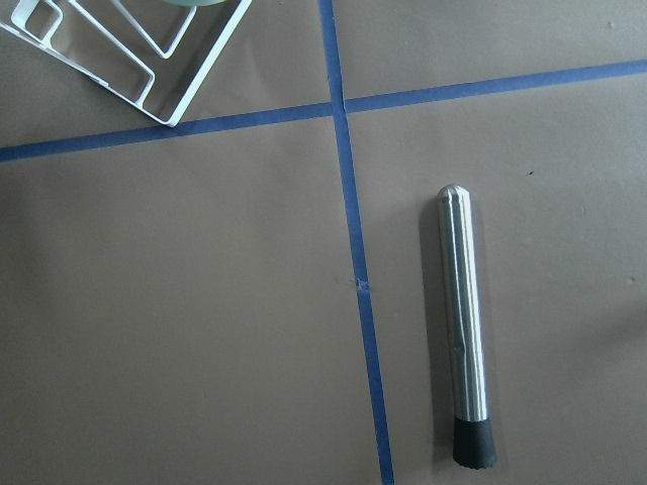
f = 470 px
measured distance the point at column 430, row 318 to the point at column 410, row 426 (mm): 86
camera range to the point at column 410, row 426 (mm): 365
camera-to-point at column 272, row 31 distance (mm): 339
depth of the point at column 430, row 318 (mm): 359
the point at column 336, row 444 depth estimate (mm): 366
